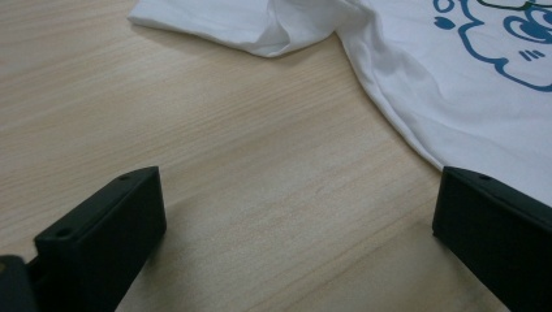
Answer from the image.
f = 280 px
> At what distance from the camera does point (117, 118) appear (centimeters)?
Roughly 12.2 centimeters
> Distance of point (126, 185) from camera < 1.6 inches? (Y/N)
N
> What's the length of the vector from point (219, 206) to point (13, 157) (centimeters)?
Roughly 8.6 centimeters
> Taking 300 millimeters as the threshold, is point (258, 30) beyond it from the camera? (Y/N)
N
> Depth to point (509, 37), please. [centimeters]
Roughly 15.5 centimeters
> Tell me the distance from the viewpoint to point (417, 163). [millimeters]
Roughly 113 millimeters
